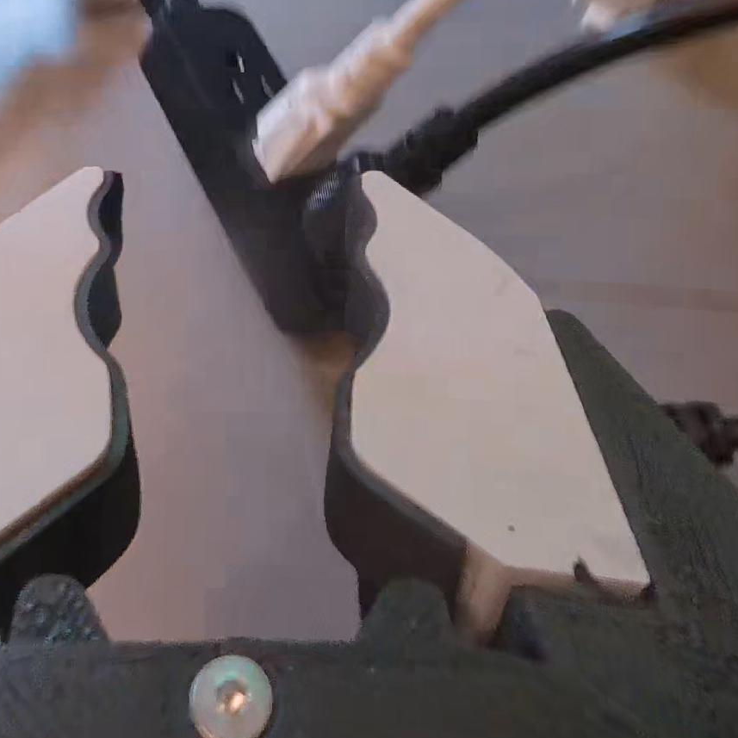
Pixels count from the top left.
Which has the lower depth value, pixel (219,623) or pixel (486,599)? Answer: Going with pixel (486,599).
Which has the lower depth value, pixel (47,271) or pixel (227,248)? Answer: Going with pixel (47,271).
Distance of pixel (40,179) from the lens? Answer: Looks like 22.5 centimeters.
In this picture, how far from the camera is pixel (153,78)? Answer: Estimated at 21.1 centimeters.
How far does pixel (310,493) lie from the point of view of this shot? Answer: Somewhere near 22.6 centimeters.
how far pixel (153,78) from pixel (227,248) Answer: Around 6.4 centimeters.
